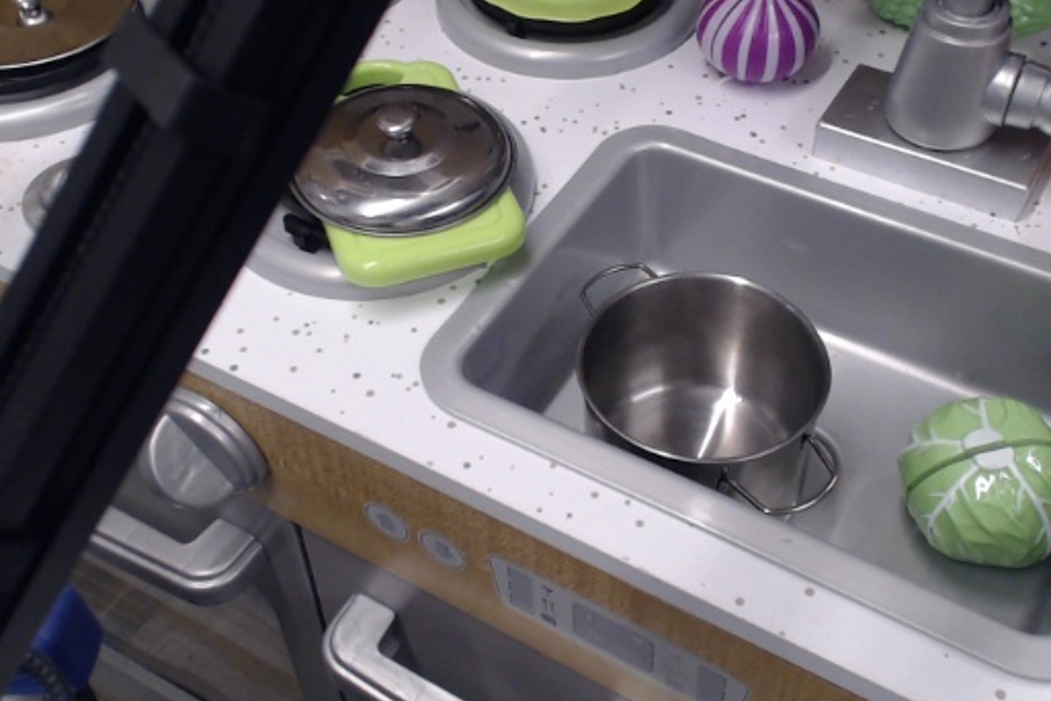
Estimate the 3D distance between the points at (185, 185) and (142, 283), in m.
0.016
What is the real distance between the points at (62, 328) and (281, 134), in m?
0.040
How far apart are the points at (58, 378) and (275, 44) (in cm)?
5.4
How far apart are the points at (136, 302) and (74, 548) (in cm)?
4.5
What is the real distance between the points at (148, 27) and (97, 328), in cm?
4.2
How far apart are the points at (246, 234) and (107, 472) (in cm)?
4.2
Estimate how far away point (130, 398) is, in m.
0.180
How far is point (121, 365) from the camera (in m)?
0.175
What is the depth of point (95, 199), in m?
0.171
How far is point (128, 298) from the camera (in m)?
0.169
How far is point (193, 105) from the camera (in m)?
0.162
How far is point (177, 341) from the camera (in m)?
0.180
